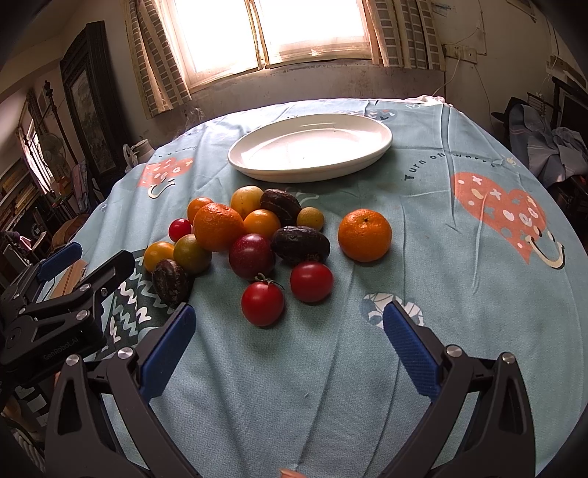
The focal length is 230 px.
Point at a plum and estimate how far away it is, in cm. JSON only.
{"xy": [252, 256], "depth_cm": 16.9}
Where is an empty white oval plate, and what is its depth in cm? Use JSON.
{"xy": [311, 147], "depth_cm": 34.6}
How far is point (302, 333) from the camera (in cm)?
14.3
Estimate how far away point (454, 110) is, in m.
0.386
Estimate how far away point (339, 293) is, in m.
0.159
